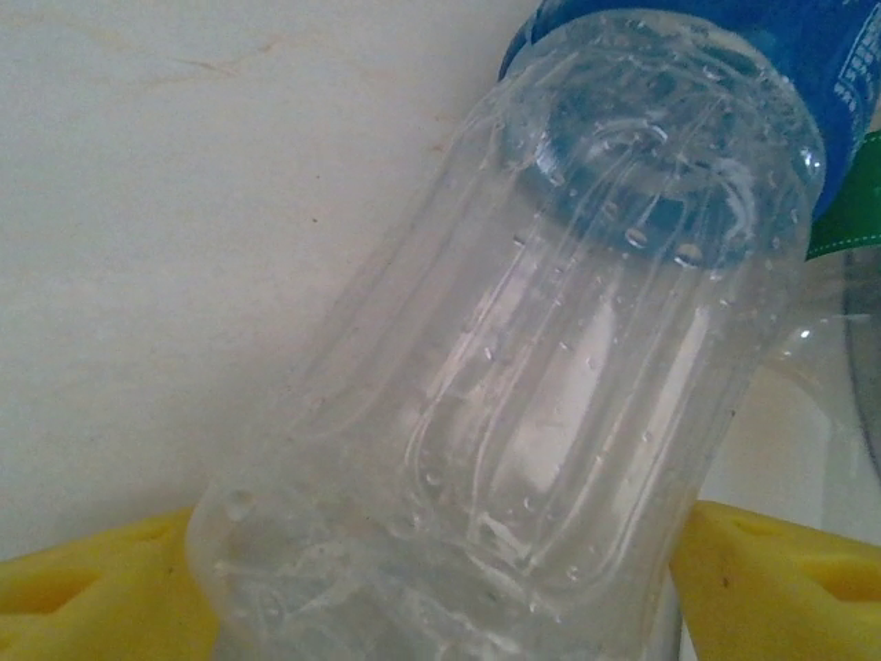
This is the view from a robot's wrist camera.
the blue-labelled bottle seen at (578, 358) fingertip range - 4.2 centimetres.
